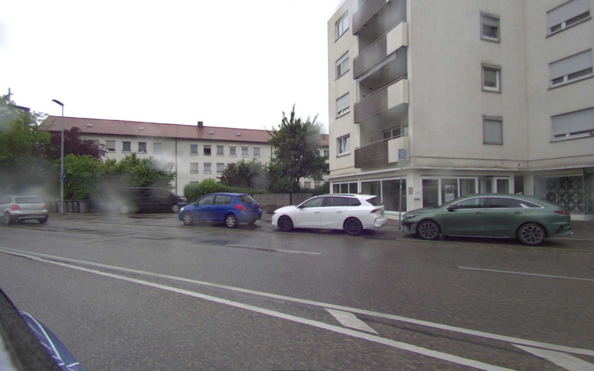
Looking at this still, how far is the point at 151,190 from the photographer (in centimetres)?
2320

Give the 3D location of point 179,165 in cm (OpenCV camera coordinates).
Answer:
(-1611, -257, 4411)

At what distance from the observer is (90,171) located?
25.1 meters

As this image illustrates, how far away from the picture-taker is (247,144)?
47937 mm

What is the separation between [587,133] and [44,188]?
120ft

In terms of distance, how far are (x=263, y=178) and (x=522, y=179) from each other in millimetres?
19242

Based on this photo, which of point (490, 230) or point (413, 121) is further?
point (413, 121)

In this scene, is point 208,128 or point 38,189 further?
point 208,128

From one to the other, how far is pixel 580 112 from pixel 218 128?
44572mm

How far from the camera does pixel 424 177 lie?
15.0 metres

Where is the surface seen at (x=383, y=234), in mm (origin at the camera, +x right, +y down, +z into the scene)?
(3255, 1744, 11027)

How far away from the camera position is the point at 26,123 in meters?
25.2

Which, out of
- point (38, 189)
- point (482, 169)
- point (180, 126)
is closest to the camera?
point (482, 169)

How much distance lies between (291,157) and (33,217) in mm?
19764

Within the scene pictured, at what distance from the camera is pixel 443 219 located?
31.2ft

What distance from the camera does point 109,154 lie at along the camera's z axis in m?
40.9

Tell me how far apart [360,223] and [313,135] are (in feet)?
65.9

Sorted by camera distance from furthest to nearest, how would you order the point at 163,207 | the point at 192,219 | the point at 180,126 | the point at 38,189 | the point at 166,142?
the point at 180,126 > the point at 166,142 > the point at 38,189 > the point at 163,207 > the point at 192,219

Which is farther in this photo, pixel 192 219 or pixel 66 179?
pixel 66 179

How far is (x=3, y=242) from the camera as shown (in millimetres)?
9552

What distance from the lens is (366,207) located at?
1084 cm

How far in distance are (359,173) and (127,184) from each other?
18.2 meters

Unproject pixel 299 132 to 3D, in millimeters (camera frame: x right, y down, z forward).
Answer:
(660, -4890, 30082)
